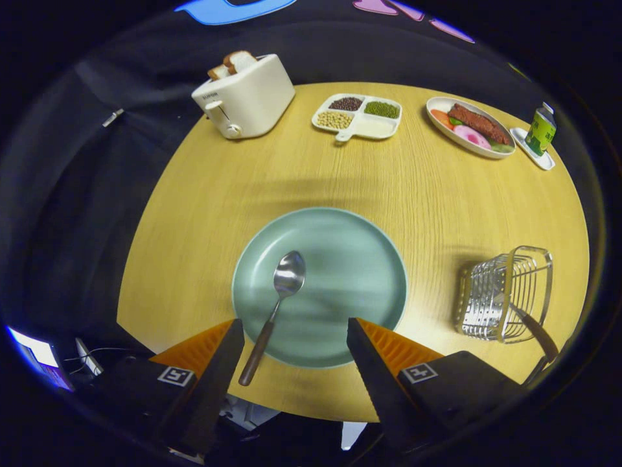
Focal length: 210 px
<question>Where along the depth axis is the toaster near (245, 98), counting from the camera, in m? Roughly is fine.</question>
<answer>0.29 m.</answer>
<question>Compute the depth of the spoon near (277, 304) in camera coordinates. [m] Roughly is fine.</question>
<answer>Estimated at 0.23 m.</answer>
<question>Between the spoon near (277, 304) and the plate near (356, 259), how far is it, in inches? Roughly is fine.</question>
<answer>~4 in</answer>
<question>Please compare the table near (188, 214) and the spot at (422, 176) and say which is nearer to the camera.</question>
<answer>The spot at (422, 176) is closest.</answer>
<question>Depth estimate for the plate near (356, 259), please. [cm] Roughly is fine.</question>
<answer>24 cm.</answer>
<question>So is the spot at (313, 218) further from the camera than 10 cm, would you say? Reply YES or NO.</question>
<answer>YES</answer>
